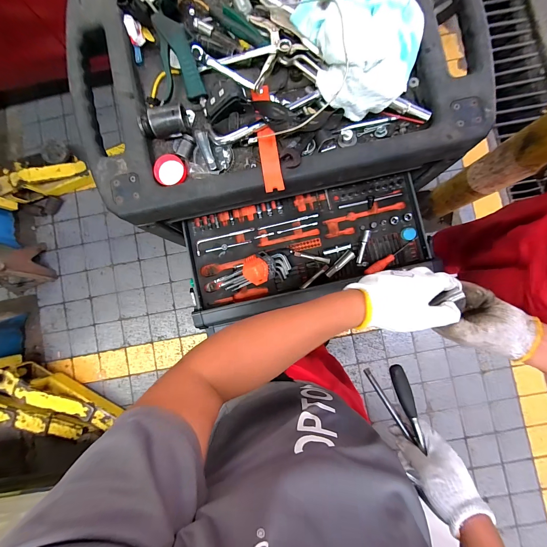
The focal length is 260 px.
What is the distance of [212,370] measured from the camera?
0.282 metres

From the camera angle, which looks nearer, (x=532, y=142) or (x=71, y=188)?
(x=532, y=142)

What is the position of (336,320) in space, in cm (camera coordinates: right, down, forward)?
(7.6, 5.7, 30.9)

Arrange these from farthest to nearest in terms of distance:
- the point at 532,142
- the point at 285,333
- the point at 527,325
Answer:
1. the point at 532,142
2. the point at 527,325
3. the point at 285,333

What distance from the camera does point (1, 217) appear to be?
131.5 centimetres

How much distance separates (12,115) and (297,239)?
1.850 metres

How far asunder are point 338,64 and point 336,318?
379 millimetres

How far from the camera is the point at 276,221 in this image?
61.4 centimetres

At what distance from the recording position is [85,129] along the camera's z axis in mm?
449

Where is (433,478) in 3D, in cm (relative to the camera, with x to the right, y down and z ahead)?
(23.3, 29.9, 37.4)

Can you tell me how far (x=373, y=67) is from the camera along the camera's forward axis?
374 mm

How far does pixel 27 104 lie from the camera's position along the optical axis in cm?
142.3

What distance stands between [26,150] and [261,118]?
1634 mm

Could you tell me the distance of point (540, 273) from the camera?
0.484m

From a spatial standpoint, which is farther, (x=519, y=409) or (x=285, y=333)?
(x=519, y=409)

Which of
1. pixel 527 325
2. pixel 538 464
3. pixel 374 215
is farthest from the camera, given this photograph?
pixel 538 464

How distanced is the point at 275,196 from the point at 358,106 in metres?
0.199

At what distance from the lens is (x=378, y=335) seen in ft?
4.462

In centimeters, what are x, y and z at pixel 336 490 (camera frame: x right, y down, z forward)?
(5.9, 20.2, 23.8)

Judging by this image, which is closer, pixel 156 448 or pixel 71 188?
pixel 156 448

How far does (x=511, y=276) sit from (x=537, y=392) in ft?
4.080

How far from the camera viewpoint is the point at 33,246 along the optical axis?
1366 mm

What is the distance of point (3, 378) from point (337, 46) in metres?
1.854
